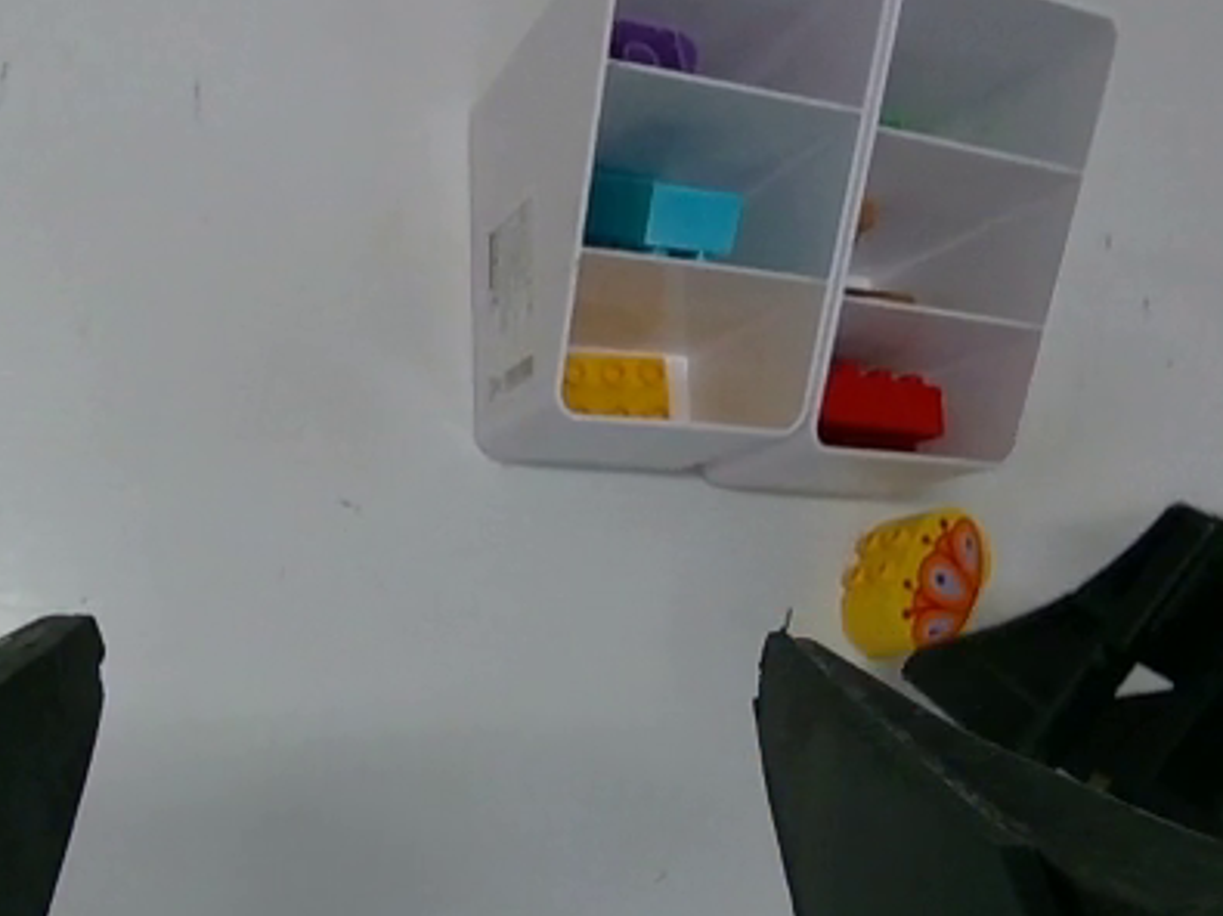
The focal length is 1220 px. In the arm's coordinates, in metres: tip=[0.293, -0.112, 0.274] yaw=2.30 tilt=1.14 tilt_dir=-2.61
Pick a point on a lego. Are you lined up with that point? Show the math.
Lego: pixel (921, 570)
Where the gripper would land, going straight down: (137, 731)
Offset right in the image ≈ 0.289 m
Offset up in the image ≈ 0.067 m
Image right, in the arm's axes = (cos(yaw), sin(yaw)) = (cos(2.30), sin(2.30)) = (-0.666, 0.746)
Image up, in the arm's axes = (-sin(yaw), cos(yaw)) = (-0.746, -0.666)
Move = offset right × image right + offset up × image up = 0.289 × (-0.666, 0.746) + 0.067 × (-0.746, -0.666) = (-0.242, 0.171) m
New position = tip + move = (0.293, -0.112) + (-0.242, 0.171) = (0.051, 0.059) m
Distance to move = √((-0.242)² + 0.171²) = 0.296 m
Lined up (within 0.02 m)? 0.296 ≥ 0.02, so no
